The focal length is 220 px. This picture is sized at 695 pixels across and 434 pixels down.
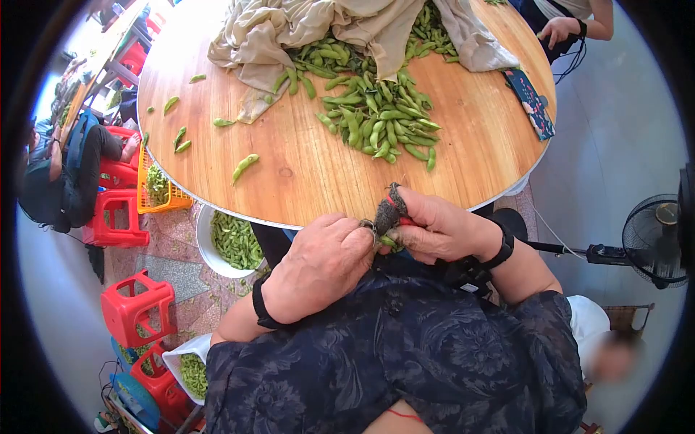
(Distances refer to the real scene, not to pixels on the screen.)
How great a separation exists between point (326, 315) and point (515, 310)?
0.810 feet

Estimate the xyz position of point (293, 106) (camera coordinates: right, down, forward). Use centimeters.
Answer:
(-9.1, -16.6, 28.7)

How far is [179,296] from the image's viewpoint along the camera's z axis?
3.187ft

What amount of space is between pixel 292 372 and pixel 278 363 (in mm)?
22

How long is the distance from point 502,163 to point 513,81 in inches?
7.79

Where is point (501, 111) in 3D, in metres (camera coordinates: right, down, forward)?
(0.268, -0.199, 0.309)

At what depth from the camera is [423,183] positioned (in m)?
0.298

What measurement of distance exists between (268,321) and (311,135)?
0.243m

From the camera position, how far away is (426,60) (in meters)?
0.299

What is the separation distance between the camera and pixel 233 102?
0.281 meters

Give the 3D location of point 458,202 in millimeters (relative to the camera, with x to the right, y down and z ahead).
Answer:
(150, -24, 301)

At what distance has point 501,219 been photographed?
108.6 cm

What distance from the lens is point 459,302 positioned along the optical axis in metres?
0.226

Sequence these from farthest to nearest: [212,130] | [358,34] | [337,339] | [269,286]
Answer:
1. [212,130]
2. [358,34]
3. [269,286]
4. [337,339]

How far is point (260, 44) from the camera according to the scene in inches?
8.72

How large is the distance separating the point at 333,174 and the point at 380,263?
17.5cm

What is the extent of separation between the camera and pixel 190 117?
0.274m

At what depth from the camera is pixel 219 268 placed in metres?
0.693

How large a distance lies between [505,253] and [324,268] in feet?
0.697

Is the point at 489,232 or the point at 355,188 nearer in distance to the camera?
the point at 489,232

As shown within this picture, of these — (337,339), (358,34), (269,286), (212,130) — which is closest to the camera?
(337,339)

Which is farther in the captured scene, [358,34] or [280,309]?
[358,34]

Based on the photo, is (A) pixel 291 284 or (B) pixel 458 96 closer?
(A) pixel 291 284
